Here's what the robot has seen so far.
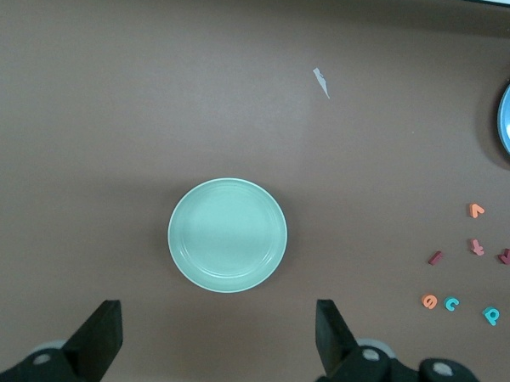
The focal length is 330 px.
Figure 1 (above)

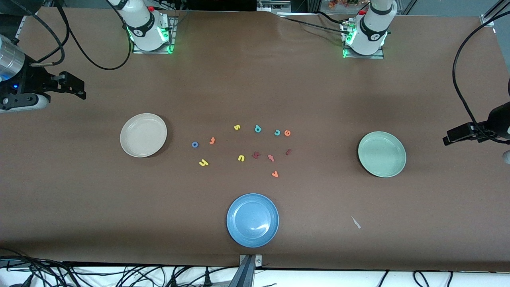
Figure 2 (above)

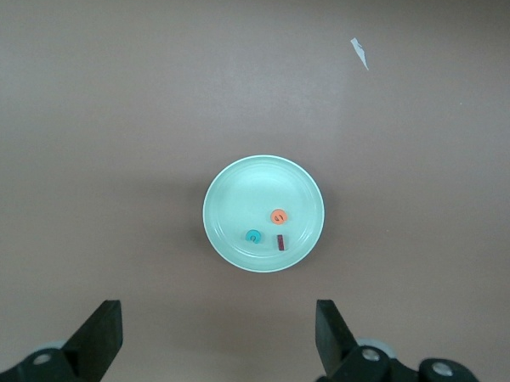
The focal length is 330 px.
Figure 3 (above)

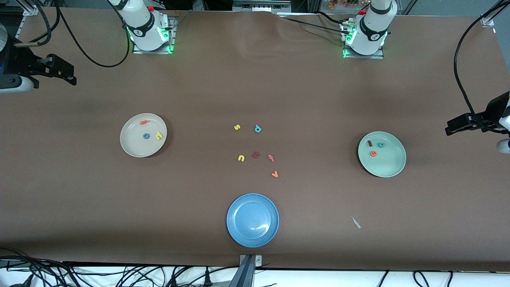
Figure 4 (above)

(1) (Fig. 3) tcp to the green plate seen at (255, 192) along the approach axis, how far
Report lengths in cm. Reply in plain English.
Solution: For the fingertips to be even with the green plate seen at (255, 192), the arm must advance 38.8 centimetres.
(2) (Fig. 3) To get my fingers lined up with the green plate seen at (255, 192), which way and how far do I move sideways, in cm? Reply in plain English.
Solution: The horizontal offset in the image from the tool tip to the green plate seen at (255, 192) is 3.4 centimetres right.
